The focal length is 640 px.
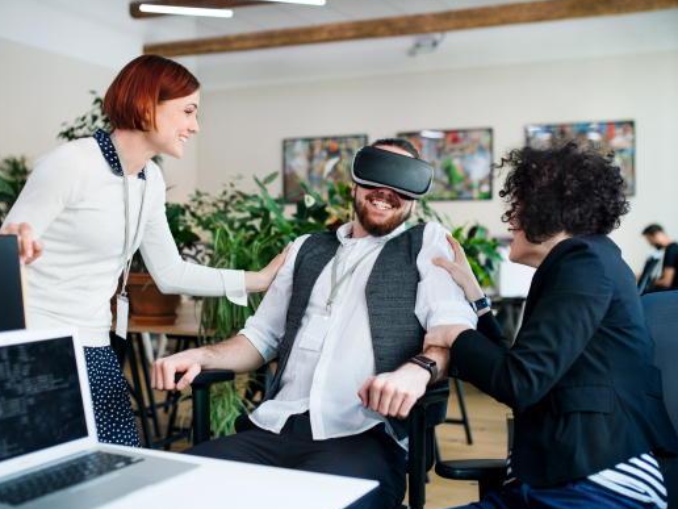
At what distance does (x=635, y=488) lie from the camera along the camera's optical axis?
1.10 meters

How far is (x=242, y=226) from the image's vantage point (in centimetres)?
288

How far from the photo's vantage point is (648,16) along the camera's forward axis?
6651mm

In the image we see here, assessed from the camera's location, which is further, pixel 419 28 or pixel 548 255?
pixel 419 28

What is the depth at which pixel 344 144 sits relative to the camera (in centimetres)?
810

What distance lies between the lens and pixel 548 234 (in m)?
1.27

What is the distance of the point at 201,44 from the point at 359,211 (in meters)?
6.24

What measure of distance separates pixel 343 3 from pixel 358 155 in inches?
216

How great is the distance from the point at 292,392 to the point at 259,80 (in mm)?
7454

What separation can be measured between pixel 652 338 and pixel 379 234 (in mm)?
797

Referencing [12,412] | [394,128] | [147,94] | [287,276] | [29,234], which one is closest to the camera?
[12,412]

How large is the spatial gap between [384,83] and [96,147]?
22.4 ft

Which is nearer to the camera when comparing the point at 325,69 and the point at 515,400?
the point at 515,400

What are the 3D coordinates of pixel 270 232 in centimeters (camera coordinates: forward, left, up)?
(282, 30, 10)

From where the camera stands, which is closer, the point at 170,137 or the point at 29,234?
the point at 29,234

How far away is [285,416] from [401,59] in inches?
271

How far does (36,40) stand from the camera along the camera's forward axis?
599cm

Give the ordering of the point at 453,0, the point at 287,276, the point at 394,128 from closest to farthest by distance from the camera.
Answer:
the point at 287,276 → the point at 453,0 → the point at 394,128

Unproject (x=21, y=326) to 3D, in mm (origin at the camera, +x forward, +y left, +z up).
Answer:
(1005, 498, -113)

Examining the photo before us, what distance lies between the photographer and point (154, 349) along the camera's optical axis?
20.8 feet

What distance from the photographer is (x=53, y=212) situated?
1.41m

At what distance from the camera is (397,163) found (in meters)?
1.65

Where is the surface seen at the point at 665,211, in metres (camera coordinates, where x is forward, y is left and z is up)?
(6.96, -3.53, 0.47)
